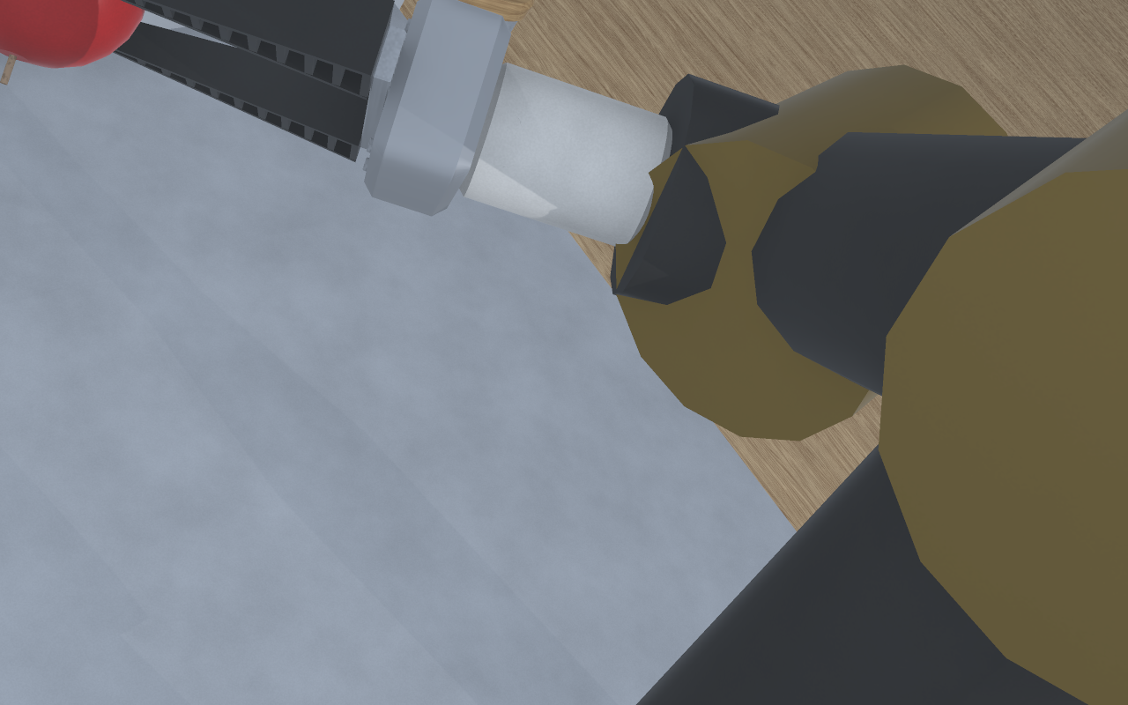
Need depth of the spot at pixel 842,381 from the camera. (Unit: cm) approximately 48.2 cm
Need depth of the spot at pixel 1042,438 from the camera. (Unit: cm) approximately 26.0 cm
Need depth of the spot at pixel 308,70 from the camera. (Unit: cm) approximately 46.2 cm
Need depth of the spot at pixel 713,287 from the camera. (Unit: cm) approximately 50.1 cm
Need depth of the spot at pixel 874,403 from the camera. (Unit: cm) approximately 239.9 cm
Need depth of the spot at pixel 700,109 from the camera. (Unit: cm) approximately 49.5 cm
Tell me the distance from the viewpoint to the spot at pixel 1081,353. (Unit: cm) approximately 25.0 cm
